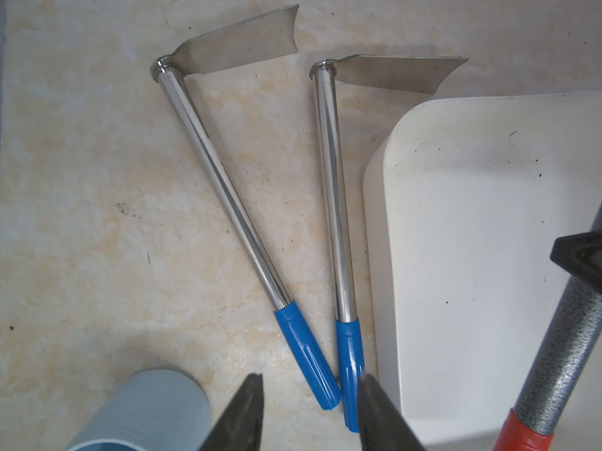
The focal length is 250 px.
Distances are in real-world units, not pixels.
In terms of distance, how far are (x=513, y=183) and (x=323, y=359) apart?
28.1 centimetres

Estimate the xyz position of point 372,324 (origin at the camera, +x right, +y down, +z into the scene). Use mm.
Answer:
(79, 103, 278)

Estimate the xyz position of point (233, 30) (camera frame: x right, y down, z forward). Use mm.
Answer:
(-58, -155, 218)

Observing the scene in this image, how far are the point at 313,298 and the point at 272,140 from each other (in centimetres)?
16.3

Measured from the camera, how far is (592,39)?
303mm

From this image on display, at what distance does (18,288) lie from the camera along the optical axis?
0.783 ft

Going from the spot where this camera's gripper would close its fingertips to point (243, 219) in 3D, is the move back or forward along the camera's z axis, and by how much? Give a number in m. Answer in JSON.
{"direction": "forward", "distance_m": 0.147}

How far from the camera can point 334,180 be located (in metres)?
0.248

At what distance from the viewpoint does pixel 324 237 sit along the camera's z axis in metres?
0.272

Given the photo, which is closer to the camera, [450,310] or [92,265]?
[92,265]

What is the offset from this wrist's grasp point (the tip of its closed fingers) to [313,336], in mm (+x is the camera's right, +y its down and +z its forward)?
(14, 60, 177)

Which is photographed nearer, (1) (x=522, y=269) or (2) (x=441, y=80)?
(2) (x=441, y=80)

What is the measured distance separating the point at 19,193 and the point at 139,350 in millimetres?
181

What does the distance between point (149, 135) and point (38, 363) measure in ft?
0.771

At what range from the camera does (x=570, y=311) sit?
0.153 meters

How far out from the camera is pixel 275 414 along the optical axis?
26.6cm

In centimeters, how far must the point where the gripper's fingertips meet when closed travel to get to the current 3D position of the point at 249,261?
17.9

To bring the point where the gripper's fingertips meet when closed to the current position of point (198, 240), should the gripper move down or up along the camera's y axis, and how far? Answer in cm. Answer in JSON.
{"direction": "up", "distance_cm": 3.8}

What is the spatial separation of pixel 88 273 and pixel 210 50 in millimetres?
231

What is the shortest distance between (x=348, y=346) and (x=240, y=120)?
0.242 meters

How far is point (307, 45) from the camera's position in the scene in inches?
10.57

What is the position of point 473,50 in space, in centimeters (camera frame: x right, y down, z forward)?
(19.2, -18.3, 28.8)

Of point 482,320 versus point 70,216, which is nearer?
point 70,216

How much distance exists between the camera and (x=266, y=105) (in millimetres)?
265

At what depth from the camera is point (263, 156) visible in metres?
0.265
